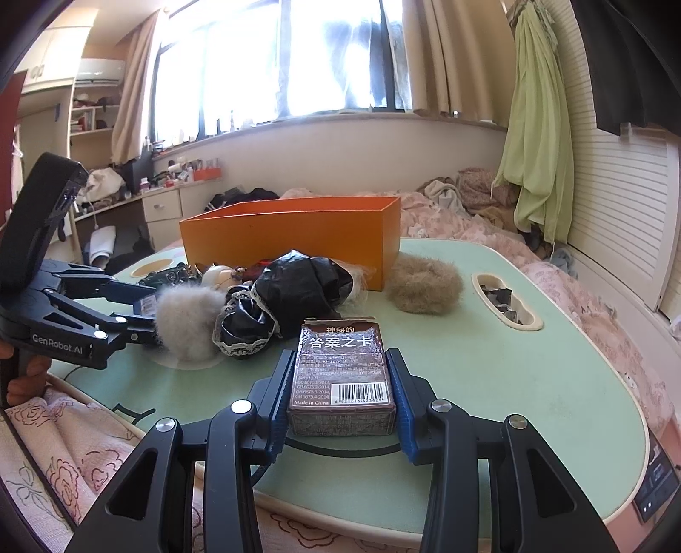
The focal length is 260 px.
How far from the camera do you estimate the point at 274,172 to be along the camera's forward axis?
143.6 cm

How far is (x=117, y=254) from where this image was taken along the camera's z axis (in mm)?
1235

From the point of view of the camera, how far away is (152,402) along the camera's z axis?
0.11 metres

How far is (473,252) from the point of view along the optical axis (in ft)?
1.03

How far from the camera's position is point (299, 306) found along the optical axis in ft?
0.47

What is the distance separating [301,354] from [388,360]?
3.8 cm

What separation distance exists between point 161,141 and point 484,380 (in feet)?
8.07

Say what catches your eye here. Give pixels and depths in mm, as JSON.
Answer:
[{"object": "brown card box", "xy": [342, 370], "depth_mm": 103}, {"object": "beige fluffy ball", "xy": [425, 285], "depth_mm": 171}]

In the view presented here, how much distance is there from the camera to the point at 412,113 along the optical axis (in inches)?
44.15

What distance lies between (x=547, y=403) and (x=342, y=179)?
145.2 centimetres

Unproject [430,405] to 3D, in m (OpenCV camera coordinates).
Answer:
(0.029, 0.037, 0.075)

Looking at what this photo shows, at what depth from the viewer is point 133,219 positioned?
4.785ft

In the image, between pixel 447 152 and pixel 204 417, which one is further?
pixel 447 152

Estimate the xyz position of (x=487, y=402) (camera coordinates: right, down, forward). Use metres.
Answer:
(0.070, 0.054, 0.103)

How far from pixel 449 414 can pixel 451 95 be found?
4.546 feet

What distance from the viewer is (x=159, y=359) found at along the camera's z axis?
0.14 m

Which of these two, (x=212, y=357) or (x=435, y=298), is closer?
(x=212, y=357)

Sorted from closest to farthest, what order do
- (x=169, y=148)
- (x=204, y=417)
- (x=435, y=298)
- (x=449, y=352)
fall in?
(x=204, y=417), (x=449, y=352), (x=435, y=298), (x=169, y=148)
